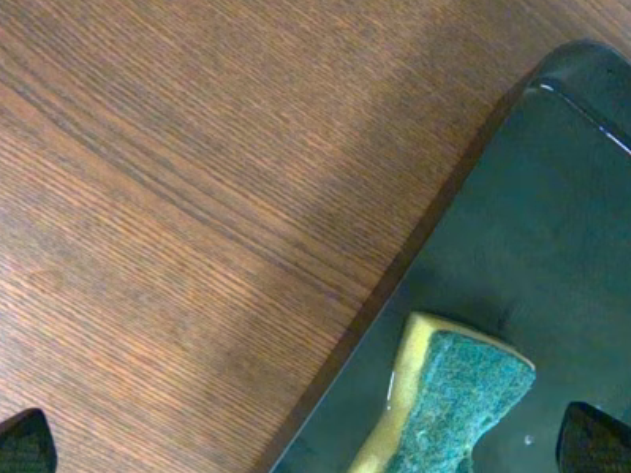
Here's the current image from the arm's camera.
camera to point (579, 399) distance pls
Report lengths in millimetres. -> ~254 millimetres
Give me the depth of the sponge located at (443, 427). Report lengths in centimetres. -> ~21.5 centimetres
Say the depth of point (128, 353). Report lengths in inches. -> ~8.8 inches
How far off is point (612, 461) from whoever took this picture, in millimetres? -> ~79 millimetres
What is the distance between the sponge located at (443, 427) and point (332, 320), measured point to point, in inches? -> ~2.6 inches
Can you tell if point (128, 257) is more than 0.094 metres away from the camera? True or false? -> true
